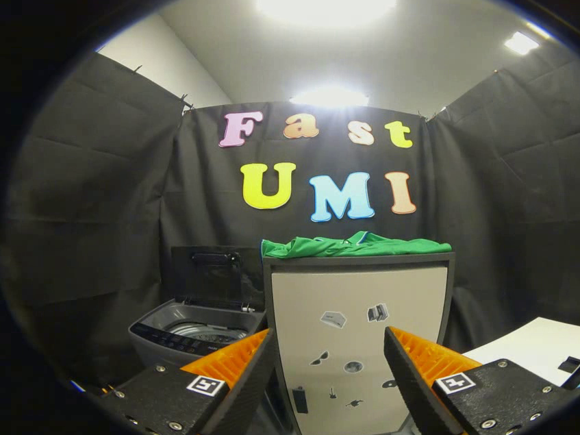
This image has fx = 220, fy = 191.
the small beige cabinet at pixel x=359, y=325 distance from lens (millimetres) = 398
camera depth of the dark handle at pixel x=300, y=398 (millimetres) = 405
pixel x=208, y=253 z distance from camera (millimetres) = 733
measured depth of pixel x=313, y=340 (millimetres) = 412
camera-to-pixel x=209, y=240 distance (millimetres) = 1195
